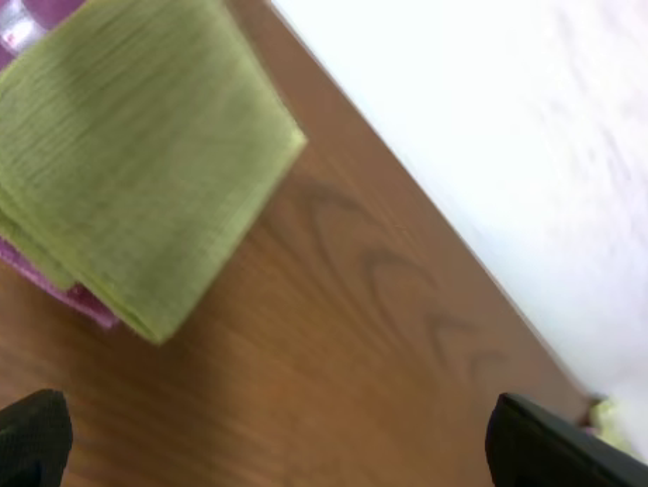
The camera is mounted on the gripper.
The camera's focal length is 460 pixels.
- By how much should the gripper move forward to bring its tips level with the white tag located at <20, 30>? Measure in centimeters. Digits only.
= 15.1
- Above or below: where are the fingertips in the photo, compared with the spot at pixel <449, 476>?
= above
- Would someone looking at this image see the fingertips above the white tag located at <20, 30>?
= no
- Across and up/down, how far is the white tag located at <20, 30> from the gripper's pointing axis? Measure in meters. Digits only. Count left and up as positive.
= (0.112, 0.073)
